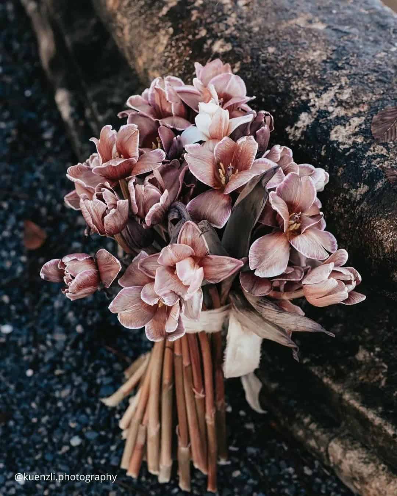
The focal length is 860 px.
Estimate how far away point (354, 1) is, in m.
0.99
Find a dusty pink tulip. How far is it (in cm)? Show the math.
Location: (187, 268)
Edge pixels: (149, 276), (240, 260)
Span in the image = sqrt((240 - 149)^2 + (276 - 260)^2) = 92 px
Real span: about 7.4 cm
Depth = focal length * real span / span in the image = 860 * 7.4 / 92 = 69.2 cm
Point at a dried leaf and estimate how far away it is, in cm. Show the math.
Location: (246, 215)
Edge pixels: (229, 255), (272, 167)
Span in the image = sqrt((272 - 229)^2 + (255 - 167)^2) = 98 px
Real span: about 8.2 cm
Depth = focal length * real span / span in the image = 860 * 8.2 / 98 = 72.0 cm
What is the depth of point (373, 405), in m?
0.88
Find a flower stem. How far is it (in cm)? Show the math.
Location: (181, 419)
Edge pixels: (176, 340), (185, 490)
Span in the image = sqrt((185 - 176)^2 + (490 - 340)^2) = 150 px
Real span: about 16.1 cm
Depth = focal length * real span / span in the image = 860 * 16.1 / 150 = 92.3 cm
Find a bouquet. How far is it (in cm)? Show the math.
Location: (198, 258)
Edge pixels: (189, 487), (210, 62)
Span in the image = sqrt((210 - 189)^2 + (487 - 62)^2) = 426 px
Real span: about 36.0 cm
Depth = focal length * real span / span in the image = 860 * 36.0 / 426 = 72.7 cm
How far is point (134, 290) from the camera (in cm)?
69.6
